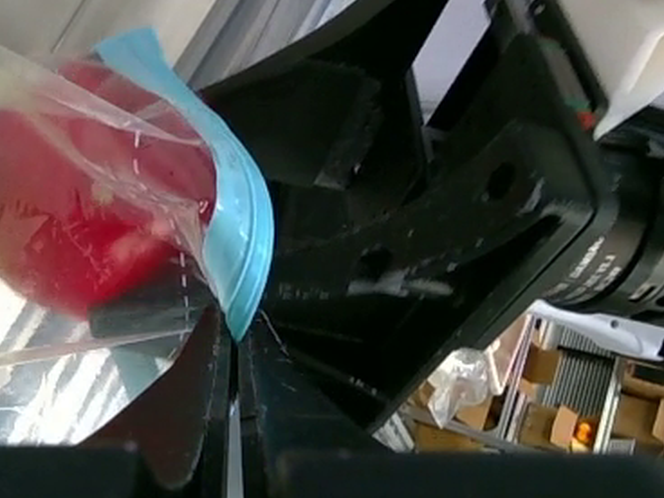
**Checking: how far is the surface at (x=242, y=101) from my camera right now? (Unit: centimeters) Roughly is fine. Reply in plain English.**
The surface at (x=242, y=101) appears at a camera distance of 23cm.

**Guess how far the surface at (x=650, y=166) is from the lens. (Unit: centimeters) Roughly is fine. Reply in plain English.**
The surface at (x=650, y=166) lies at roughly 20cm from the camera.

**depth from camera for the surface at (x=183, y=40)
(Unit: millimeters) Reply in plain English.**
The z-distance from the camera to the surface at (x=183, y=40) is 449mm.

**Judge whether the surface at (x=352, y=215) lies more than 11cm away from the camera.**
yes

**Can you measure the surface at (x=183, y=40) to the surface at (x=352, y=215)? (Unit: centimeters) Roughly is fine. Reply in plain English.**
The 3D distance between the surface at (x=183, y=40) and the surface at (x=352, y=215) comes to 25cm.

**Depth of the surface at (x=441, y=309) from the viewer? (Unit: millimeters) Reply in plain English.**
The range from the camera to the surface at (x=441, y=309) is 169mm.

